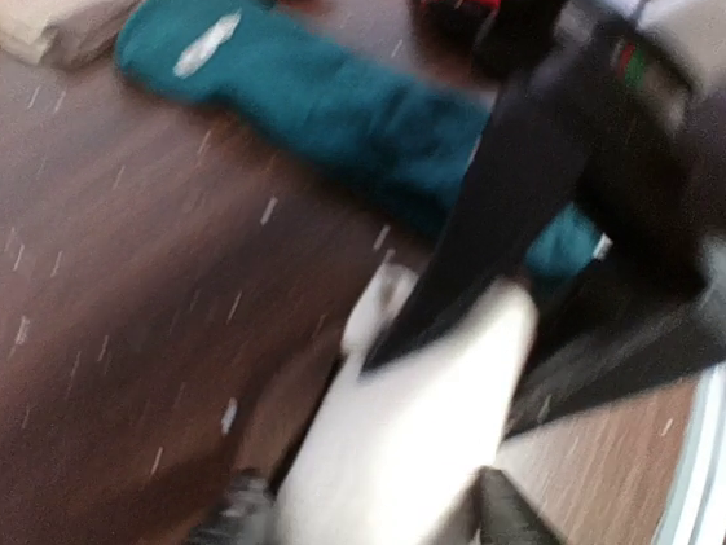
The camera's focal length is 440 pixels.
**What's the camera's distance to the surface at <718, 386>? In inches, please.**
6.9

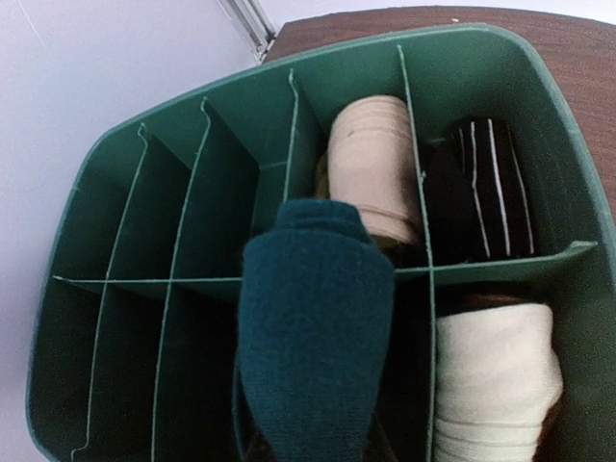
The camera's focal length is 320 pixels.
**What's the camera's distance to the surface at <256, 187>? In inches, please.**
9.3

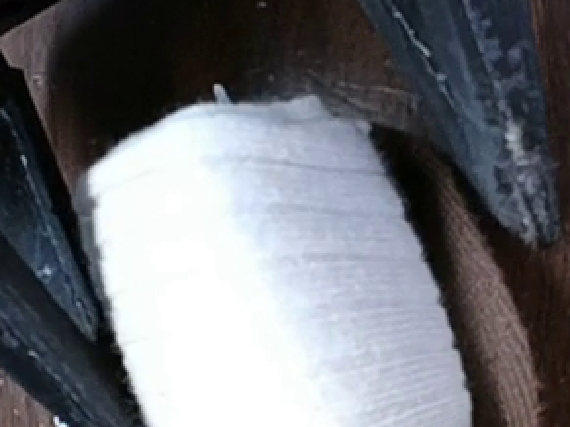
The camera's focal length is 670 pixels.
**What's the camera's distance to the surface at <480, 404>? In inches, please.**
3.4

